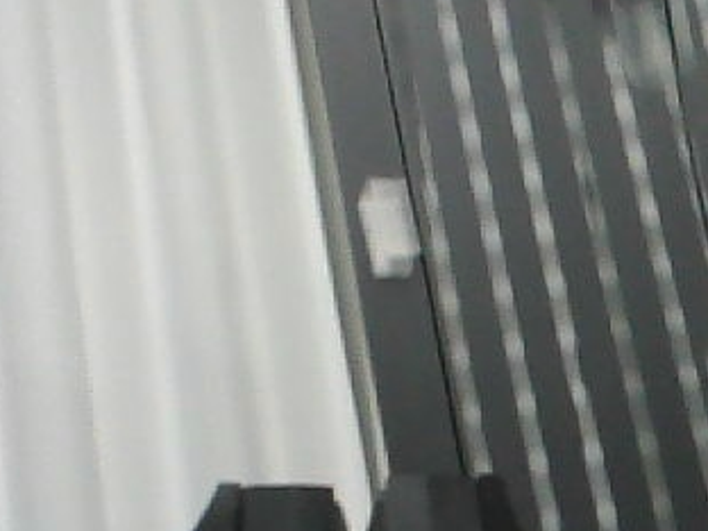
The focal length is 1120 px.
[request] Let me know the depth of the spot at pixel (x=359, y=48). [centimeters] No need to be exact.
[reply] It's about 32 cm away.
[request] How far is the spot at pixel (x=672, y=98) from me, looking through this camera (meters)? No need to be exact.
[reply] Somewhere near 0.31 m.
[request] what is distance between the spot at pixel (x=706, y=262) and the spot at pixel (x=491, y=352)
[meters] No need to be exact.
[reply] Around 0.06 m.
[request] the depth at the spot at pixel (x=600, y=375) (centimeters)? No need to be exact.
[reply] Maybe 30 cm.
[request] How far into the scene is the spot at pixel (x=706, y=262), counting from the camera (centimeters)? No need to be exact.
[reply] The depth is 31 cm.
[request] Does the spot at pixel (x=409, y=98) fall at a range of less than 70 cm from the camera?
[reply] yes
